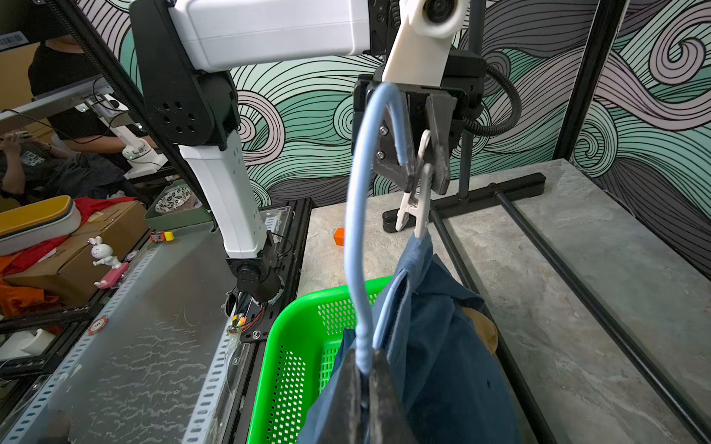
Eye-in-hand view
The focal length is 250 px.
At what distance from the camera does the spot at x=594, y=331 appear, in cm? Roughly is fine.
38 centimetres or so.
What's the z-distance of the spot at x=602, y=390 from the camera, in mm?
That's 335 millimetres.
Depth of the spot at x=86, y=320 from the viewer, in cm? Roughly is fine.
Close to 61 centimetres.
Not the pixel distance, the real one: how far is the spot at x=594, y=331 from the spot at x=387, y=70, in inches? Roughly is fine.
About 18 inches, straight-line.
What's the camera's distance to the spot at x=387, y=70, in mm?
Roughly 210 millimetres.
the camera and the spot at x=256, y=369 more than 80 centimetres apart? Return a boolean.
false
